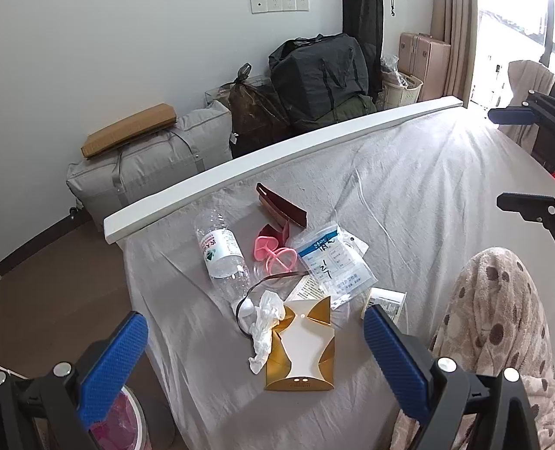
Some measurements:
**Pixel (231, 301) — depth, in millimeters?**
Measured from the camera, pixel (231, 301) is 409 millimeters away.

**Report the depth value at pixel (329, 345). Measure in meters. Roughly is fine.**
Seen from the camera, pixel (329, 345) lies at a depth of 0.34 meters.

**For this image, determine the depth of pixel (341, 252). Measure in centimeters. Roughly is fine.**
In this image, the depth of pixel (341, 252) is roughly 46 centimeters.

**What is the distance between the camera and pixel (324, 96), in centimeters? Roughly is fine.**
In this image, the depth of pixel (324, 96) is roughly 118 centimeters.

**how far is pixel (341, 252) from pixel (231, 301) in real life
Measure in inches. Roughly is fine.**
Pixel (231, 301) and pixel (341, 252) sit about 8 inches from each other.

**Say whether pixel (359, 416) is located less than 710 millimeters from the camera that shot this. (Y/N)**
Y

